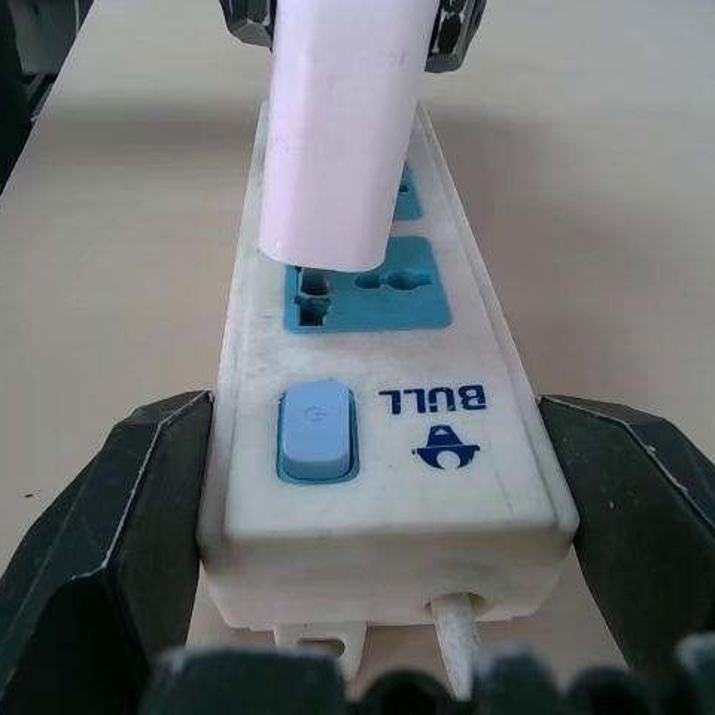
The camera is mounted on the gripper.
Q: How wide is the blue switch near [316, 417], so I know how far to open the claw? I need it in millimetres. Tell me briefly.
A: To grasp the blue switch near [316, 417], the gripper must open about 11 mm.
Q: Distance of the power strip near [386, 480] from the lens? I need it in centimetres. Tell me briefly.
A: In this image, the depth of the power strip near [386, 480] is roughly 9 cm.
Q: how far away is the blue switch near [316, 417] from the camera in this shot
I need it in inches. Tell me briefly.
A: The estimated depth of the blue switch near [316, 417] from the camera is 4 in.
